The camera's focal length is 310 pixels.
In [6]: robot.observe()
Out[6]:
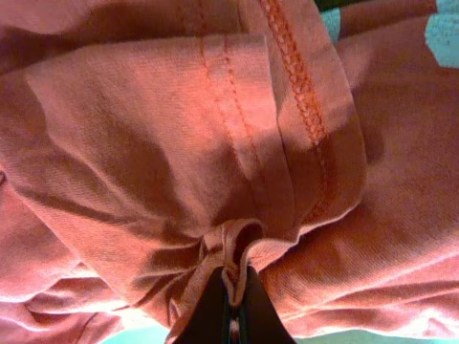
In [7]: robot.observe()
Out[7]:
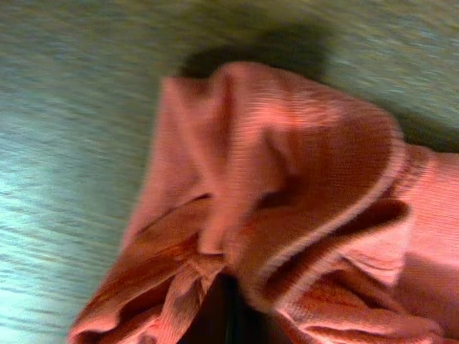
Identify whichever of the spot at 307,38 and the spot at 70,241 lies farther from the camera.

The spot at 70,241.

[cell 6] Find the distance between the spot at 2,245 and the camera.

116 millimeters.

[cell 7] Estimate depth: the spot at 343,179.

81 millimeters.

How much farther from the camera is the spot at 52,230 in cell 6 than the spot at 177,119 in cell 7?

28 millimeters.

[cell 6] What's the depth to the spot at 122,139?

96 millimeters.

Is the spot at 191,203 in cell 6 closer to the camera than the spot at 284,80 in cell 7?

No.

